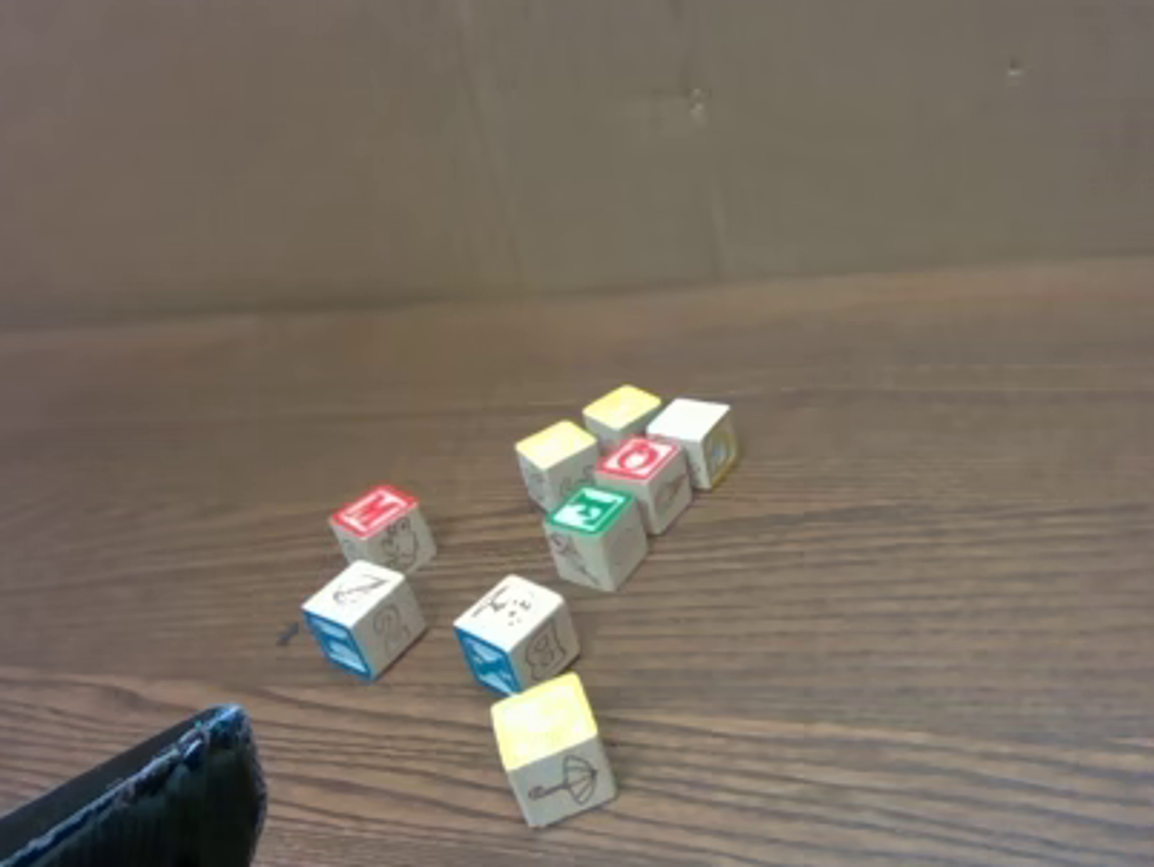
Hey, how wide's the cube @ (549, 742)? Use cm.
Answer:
2.9 cm
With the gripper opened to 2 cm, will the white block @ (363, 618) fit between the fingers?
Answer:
No
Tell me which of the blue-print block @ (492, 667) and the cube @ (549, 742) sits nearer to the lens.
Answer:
The cube
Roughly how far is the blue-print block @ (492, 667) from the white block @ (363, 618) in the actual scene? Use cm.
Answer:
5.7 cm
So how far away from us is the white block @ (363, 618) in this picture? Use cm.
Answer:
35.3 cm
